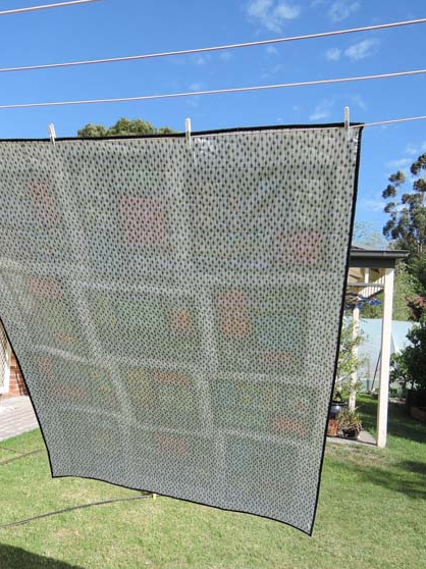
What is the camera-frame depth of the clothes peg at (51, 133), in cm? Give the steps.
Edge pixels: (50, 122), (54, 145)
Real size parallel to the image plane ≈ 6.3 cm
Apparent size = √((54 − 50)² + (145 − 122)²) = 23 px
Focal length ≈ 510 px
Depth = focal length × real size ÷ apparent size = 510 × 6.3 ÷ 23 = 139.7 cm
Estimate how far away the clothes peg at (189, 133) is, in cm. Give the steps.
Edge pixels: (188, 117), (189, 148)
Real size parallel to the image plane ≈ 7.9 cm
Apparent size = √((189 − 188)² + (148 − 117)²) = 31 px
Depth = focal length × real size ÷ apparent size = 510 × 7.9 ÷ 31 = 130.0 cm
